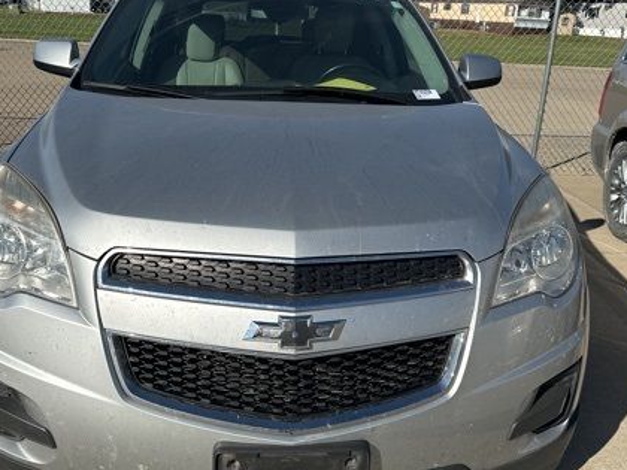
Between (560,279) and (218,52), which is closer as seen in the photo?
(560,279)

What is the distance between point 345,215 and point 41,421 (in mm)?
980

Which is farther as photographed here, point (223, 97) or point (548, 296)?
point (223, 97)

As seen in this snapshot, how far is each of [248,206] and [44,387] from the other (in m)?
0.72

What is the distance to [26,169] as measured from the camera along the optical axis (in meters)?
2.43

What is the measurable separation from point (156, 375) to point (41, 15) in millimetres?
13537

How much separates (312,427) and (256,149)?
3.07 ft

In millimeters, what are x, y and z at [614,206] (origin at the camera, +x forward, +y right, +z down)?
(6013, 2274, -215)

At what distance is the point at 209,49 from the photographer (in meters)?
3.53

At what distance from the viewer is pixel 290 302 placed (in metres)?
2.01

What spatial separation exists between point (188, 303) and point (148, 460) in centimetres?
43

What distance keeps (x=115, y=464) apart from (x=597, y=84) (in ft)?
64.5

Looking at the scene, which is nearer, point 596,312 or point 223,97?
point 223,97

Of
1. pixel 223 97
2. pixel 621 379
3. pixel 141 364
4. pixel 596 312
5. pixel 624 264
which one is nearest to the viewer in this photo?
pixel 141 364

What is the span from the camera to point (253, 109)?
9.78ft

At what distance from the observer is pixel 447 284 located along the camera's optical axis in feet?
7.00

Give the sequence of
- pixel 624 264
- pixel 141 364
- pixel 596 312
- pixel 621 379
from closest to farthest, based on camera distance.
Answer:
pixel 141 364
pixel 621 379
pixel 596 312
pixel 624 264

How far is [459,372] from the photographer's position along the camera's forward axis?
2.12 metres

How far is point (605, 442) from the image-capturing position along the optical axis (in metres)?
3.17

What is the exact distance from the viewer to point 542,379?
2241mm

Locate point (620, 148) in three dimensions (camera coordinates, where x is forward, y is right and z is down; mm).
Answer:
(5875, 2267, -640)

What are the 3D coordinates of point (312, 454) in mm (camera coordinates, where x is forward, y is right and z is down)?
(2025, -2, 560)

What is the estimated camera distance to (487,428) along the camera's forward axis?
2.17 metres
